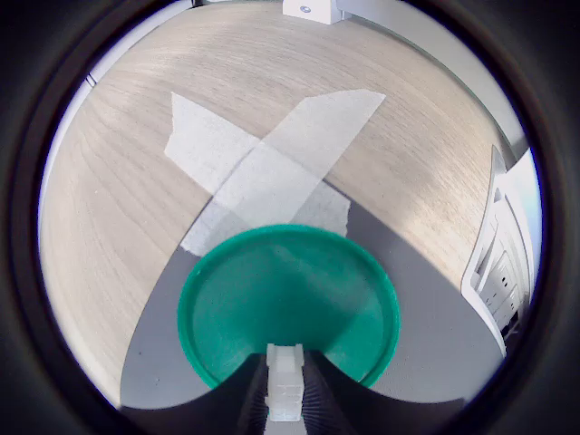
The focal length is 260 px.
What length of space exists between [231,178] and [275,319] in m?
0.058

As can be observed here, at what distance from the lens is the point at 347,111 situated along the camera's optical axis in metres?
0.104

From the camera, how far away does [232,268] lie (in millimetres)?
92

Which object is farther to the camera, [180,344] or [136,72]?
[136,72]

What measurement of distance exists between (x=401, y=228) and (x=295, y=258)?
0.044 metres

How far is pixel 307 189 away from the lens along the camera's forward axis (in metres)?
0.099

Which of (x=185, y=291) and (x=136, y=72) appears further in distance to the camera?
(x=136, y=72)

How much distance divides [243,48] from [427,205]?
13.6 centimetres

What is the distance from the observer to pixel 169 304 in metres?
0.092

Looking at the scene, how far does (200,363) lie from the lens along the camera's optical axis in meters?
0.085

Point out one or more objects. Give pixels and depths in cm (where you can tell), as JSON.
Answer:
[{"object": "white terminal", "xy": [287, 384]}, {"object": "green lid", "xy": [285, 298], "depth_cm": 9.1}]

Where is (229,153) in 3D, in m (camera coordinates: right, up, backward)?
(-0.026, 0.030, -0.102)

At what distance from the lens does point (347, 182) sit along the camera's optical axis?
0.099 metres

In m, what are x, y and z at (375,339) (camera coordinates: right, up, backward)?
(0.033, -0.046, -0.087)

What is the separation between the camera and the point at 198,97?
10.8 centimetres

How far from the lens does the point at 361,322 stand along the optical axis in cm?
8.9

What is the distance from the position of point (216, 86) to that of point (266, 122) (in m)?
0.041
